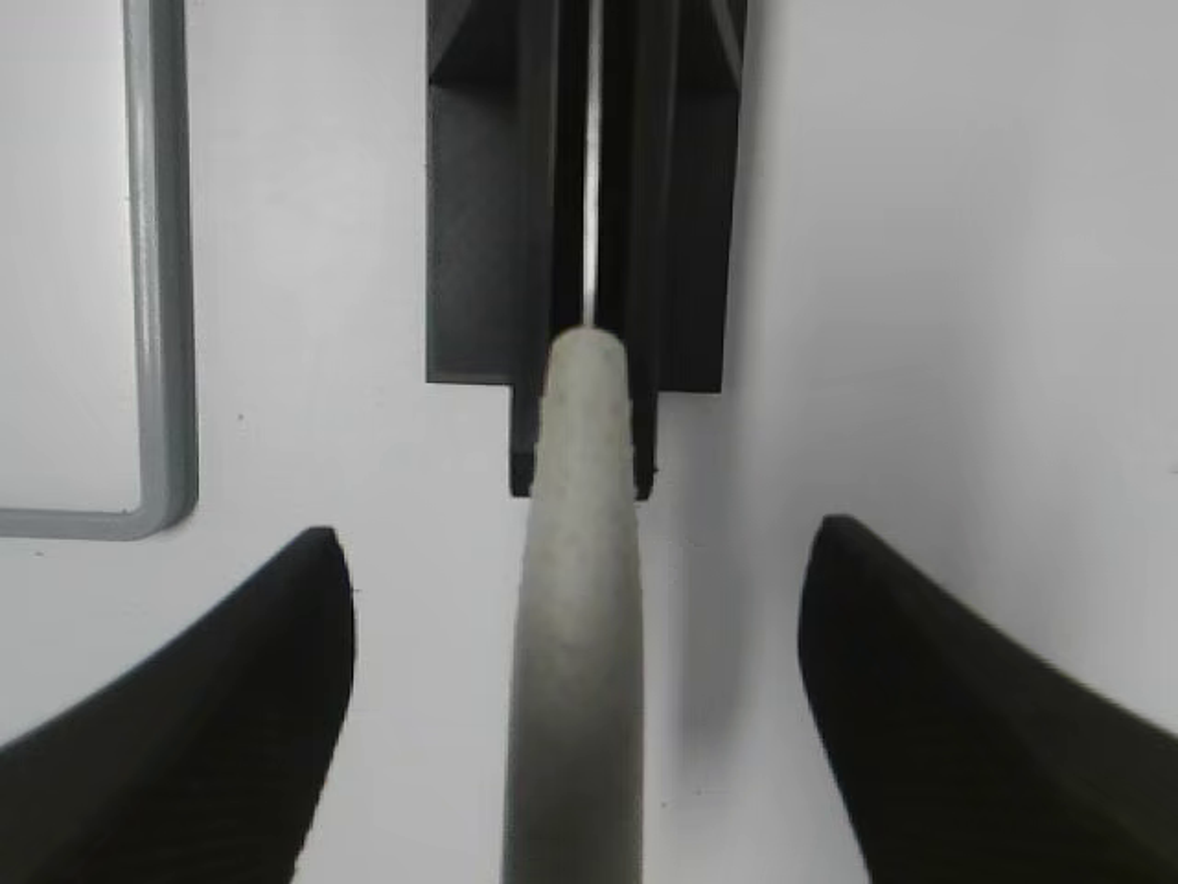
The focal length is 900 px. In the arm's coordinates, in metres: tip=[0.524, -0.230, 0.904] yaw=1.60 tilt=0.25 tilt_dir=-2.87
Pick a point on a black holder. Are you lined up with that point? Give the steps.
Black holder: pixel (488, 183)
Spot straight below the gripper: (583, 597)
Gap right in the image ≈ -0.028 m
Gap up in the image ≈ 0.061 m
Image right, in the arm's axes = (cos(yaw), sin(yaw)) = (cos(1.60), sin(1.60)) = (-0.029, 1.000)
Image up, in the arm's axes = (-sin(yaw), cos(yaw)) = (-1.000, -0.029)
Move = gap right × image right + gap up × image up = -0.028 × (-0.029, 1.000) + 0.061 × (-1.000, -0.029) = (-0.060, -0.030) m
Goal = tip + move = (0.524, -0.230) + (-0.060, -0.030) = (0.464, -0.260) m
Distance to move = √((-0.060)² + (-0.030)²) = 0.067 m
Lined up (within 0.02 m)? 0.067 ≥ 0.02, so no
